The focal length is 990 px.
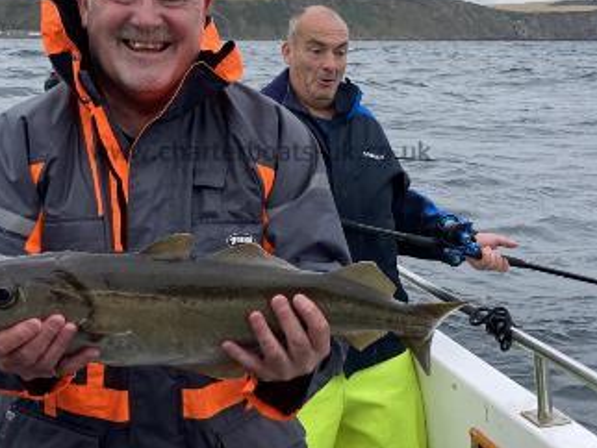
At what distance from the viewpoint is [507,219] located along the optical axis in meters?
20.9

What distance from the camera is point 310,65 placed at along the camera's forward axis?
5.11m

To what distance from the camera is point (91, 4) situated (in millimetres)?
2878

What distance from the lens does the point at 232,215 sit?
2931 millimetres

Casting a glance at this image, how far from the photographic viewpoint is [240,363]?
107 inches

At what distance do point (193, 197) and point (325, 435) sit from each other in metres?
2.37

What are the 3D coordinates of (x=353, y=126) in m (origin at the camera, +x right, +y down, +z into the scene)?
(0.29, -0.51, 5.20)

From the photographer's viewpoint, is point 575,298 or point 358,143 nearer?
point 358,143

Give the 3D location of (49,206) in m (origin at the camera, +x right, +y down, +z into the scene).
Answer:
(-0.72, -0.05, 2.83)

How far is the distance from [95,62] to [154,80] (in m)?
0.21

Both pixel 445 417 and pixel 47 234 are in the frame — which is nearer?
pixel 47 234

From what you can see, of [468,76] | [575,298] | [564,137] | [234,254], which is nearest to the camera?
[234,254]

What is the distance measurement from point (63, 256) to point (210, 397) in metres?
0.60

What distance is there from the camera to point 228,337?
272 cm

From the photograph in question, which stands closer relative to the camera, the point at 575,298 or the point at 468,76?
the point at 575,298

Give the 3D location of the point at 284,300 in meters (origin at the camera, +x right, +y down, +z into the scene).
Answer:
(-0.04, 0.20, 2.67)

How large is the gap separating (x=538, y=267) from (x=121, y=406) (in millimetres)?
4027

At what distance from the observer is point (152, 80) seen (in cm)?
286

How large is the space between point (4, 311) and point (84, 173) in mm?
490

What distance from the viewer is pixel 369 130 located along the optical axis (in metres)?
5.24

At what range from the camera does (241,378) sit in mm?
2821

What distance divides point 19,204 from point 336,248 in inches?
37.3

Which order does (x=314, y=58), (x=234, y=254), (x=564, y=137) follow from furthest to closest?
(x=564, y=137), (x=314, y=58), (x=234, y=254)
